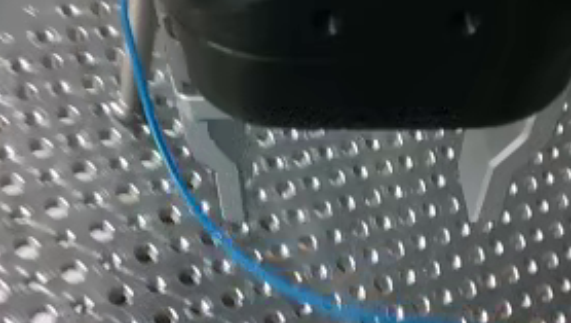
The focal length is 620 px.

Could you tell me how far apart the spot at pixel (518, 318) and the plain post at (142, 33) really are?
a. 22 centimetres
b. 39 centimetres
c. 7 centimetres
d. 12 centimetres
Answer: a
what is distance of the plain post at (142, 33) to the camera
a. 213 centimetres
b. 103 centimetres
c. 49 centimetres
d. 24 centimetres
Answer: d
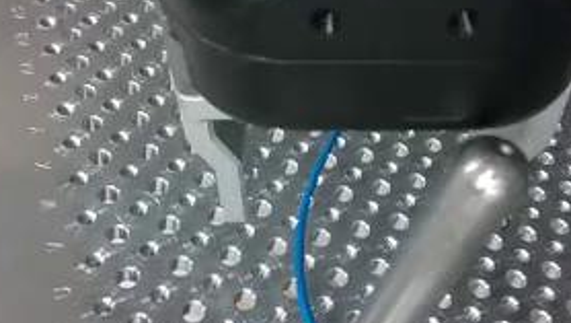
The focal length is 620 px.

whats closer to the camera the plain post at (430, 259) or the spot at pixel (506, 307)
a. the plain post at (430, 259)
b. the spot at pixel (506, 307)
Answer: a
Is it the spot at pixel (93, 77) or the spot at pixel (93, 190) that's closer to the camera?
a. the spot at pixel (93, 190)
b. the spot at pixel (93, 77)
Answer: a
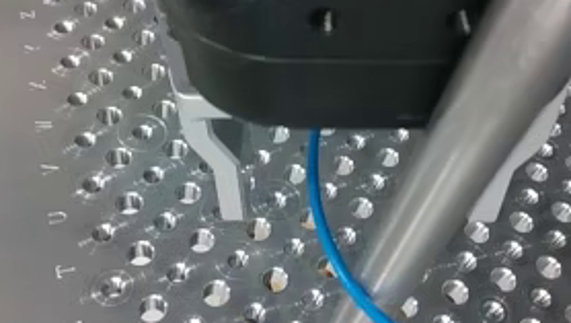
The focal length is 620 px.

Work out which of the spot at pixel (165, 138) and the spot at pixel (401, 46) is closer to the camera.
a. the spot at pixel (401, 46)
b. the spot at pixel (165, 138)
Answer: a
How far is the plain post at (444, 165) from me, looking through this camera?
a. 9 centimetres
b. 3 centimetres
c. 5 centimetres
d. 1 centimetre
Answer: a
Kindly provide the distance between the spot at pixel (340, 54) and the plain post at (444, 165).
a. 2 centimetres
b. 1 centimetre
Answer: a
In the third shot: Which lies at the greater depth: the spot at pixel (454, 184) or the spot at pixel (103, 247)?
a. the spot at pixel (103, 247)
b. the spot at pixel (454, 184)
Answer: a
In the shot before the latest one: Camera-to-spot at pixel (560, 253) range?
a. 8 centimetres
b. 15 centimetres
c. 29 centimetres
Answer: c
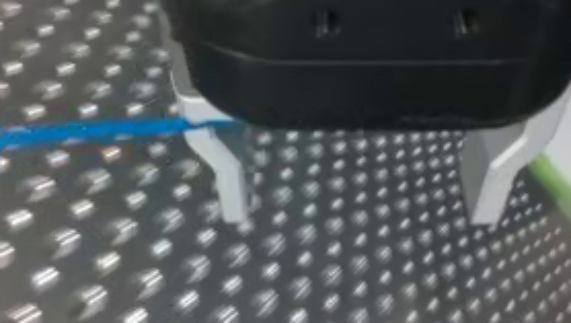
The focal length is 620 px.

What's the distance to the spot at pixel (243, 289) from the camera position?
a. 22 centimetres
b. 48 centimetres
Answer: a
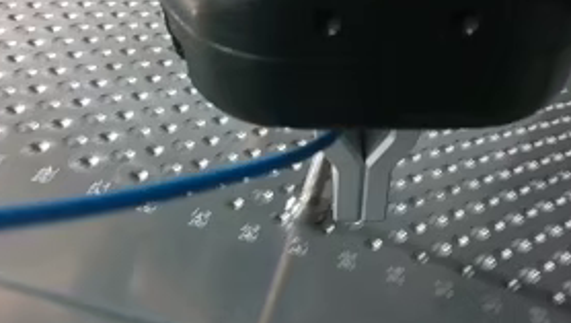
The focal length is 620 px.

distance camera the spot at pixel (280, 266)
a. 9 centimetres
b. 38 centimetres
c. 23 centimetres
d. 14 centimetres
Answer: c
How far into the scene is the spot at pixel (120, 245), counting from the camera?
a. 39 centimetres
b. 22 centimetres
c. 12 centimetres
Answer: b
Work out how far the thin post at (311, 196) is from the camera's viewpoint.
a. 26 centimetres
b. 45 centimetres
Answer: a
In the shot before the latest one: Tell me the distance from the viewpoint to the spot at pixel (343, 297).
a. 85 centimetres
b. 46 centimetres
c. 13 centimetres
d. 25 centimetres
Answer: d
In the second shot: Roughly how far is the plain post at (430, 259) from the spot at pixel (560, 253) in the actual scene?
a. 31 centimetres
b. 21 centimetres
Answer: b
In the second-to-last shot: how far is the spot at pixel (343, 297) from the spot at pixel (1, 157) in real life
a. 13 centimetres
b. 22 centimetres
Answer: a
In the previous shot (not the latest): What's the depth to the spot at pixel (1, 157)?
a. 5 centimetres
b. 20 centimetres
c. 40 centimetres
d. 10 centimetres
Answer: b
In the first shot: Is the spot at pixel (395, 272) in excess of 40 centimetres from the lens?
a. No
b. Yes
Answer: a
